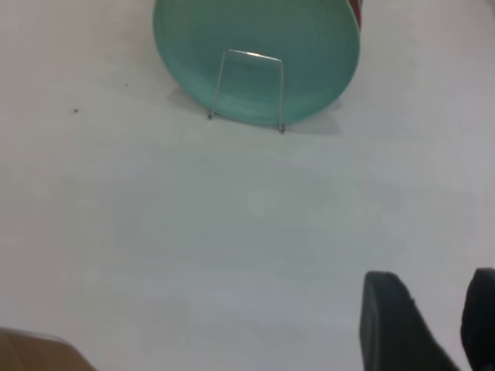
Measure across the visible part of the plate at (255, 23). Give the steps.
True span ≈ 20.8 cm
Opposite edges: (165, 66), (356, 66)
Span in the image = 356 − 165 = 191 px
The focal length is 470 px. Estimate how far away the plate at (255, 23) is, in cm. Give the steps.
Distance = focal length × true span / span in the image = 470 × 20.8 / 191 = 51.2 cm
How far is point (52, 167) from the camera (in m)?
0.497
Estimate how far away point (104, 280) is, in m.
0.435
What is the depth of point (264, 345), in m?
0.413
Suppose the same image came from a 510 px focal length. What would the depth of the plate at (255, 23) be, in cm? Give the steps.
Distance = focal length × true span / span in the image = 510 × 20.8 / 191 = 55.5 cm
